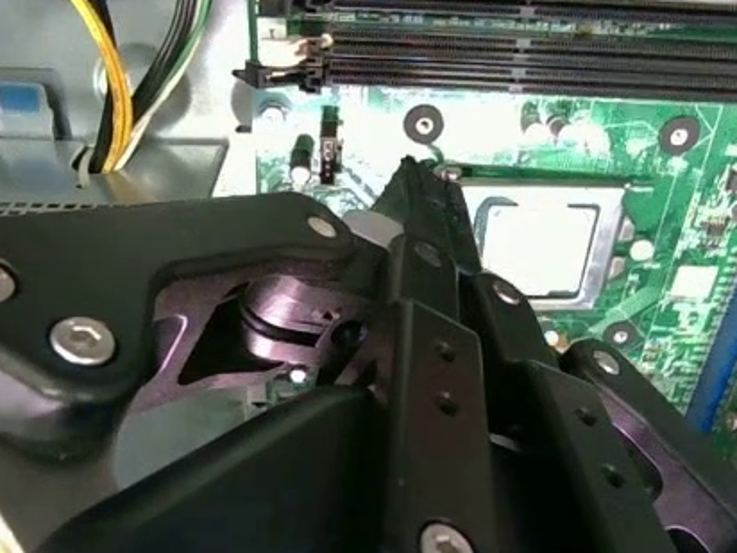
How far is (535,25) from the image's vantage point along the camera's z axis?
18.9 centimetres

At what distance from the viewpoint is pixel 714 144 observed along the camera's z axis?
20.8cm

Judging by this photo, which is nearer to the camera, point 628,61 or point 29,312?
point 29,312

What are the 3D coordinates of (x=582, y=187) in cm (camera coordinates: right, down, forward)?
(6.4, -2.7, 21.2)

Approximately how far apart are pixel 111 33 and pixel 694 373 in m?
0.22

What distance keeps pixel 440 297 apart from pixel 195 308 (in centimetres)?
3.8

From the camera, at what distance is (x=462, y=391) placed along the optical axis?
8.9 cm

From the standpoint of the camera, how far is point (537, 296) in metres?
0.23

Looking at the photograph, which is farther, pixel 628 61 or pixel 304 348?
pixel 628 61

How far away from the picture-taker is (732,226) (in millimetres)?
224

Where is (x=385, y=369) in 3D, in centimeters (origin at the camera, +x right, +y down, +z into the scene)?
(0.2, 1.2, 9.1)

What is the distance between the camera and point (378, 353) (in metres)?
0.10

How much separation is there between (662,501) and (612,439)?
0.02 metres

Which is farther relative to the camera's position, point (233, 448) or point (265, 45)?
point (265, 45)

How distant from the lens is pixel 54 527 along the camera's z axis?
65 millimetres

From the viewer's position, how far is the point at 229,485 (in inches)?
2.77

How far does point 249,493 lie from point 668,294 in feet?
0.67

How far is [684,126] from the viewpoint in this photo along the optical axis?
0.671 ft

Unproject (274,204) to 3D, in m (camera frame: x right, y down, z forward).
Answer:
(-0.015, -0.012, 0.114)

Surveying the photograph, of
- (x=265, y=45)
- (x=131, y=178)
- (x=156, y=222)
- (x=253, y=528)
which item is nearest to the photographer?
(x=253, y=528)

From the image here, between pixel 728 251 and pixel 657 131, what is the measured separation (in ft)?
0.17

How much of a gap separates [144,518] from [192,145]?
0.17 meters

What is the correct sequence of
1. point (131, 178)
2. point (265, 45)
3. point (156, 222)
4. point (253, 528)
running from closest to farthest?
point (253, 528)
point (156, 222)
point (265, 45)
point (131, 178)
